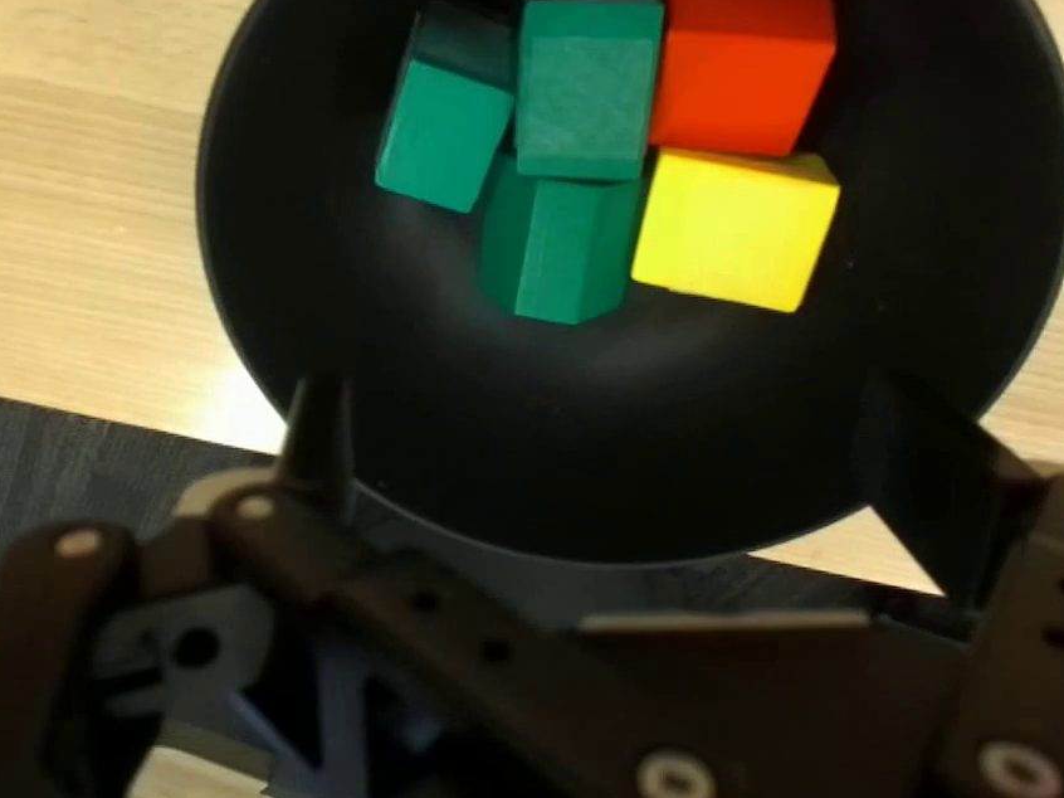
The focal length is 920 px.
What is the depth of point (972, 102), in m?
0.180
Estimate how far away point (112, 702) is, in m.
0.088
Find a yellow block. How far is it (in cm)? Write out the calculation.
Pixel: (736, 229)
Endpoints: (646, 204), (824, 238)
Span in the image = √((824 − 646)² + (238 − 204)²) = 181 px
Real span ≈ 4.0 cm
Distance from the camera = focal length × real span ÷ span in the image = 920 × 4.0 ÷ 181 = 20.3 cm
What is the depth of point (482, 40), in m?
0.202
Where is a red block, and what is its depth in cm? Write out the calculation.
Pixel: (746, 53)
Endpoints: (663, 43), (833, 59)
Span in the image = √((833 − 663)² + (59 − 43)²) = 171 px
Real span ≈ 3.4 cm
Distance from the camera = focal length × real span ÷ span in the image = 920 × 3.4 ÷ 171 = 18.3 cm
